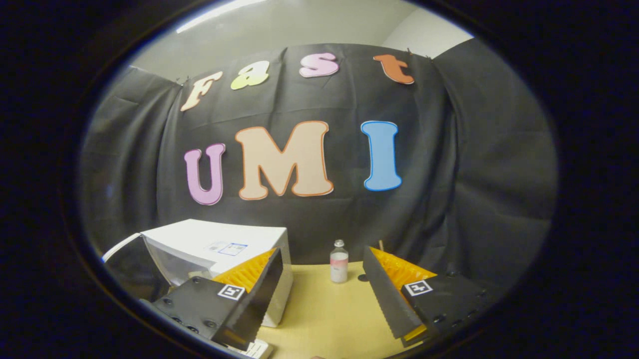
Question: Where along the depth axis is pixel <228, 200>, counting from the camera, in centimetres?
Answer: 58.6cm

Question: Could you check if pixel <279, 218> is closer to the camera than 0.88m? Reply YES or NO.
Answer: YES

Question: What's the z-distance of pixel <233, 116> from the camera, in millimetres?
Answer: 581mm

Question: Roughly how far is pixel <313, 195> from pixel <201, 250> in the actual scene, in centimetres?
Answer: 42.4cm

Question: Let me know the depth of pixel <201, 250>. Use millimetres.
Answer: 249mm

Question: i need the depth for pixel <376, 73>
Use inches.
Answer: 22.6in

